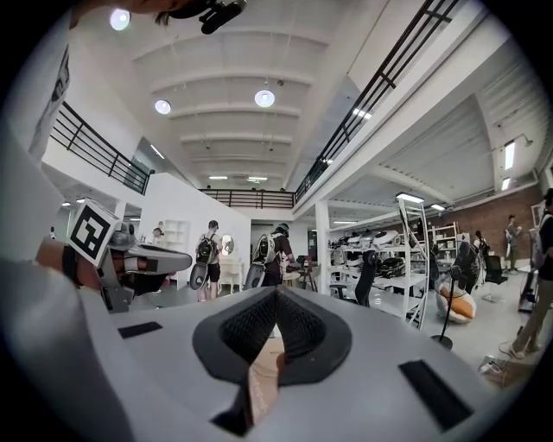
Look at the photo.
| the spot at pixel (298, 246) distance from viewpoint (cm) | 615 |
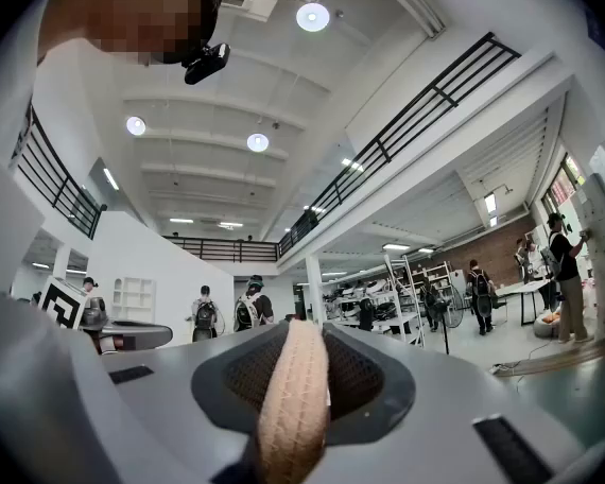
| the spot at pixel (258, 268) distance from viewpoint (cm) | 558 |
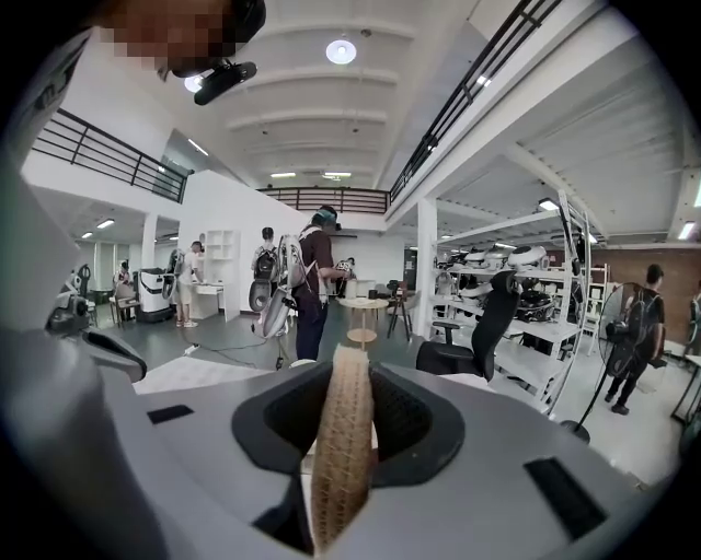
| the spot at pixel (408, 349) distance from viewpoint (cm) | 214 |
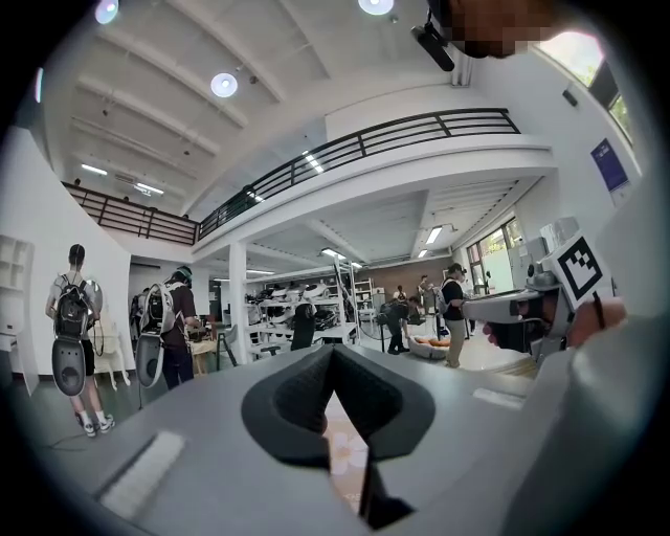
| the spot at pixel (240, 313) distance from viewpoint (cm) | 251 |
